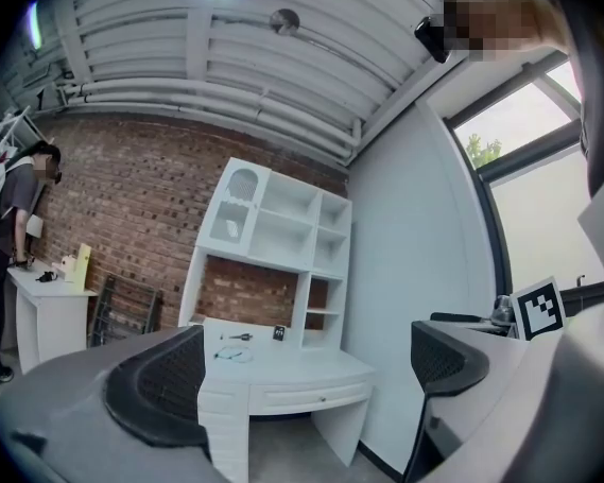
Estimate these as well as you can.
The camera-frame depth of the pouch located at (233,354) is 23 inches.
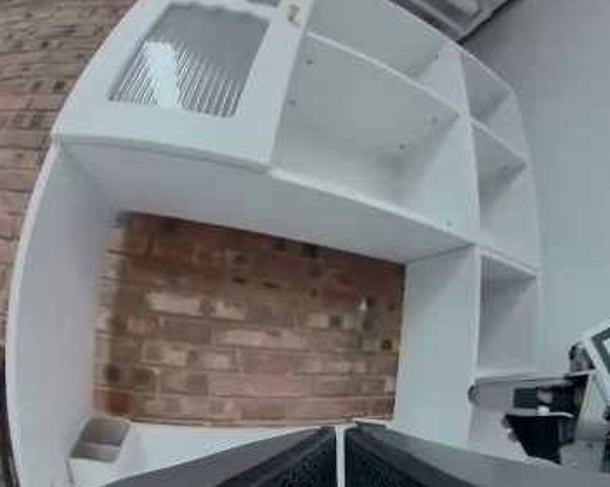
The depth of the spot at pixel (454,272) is 19 inches.
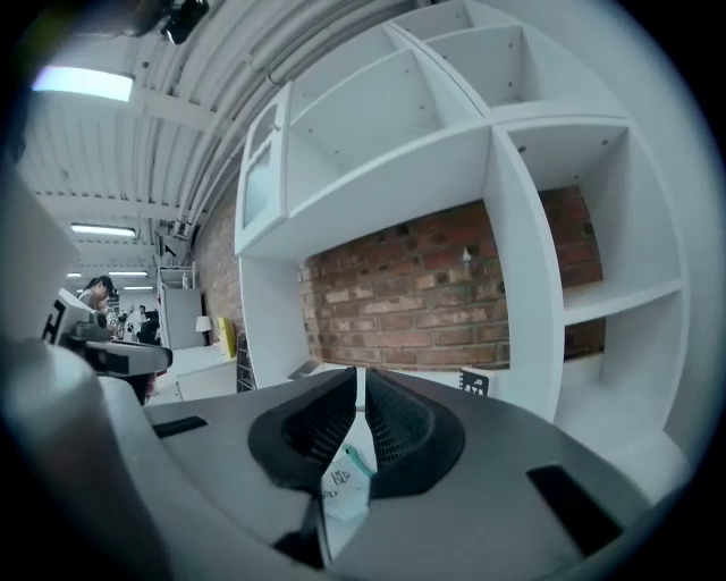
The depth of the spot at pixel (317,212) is 14 inches.
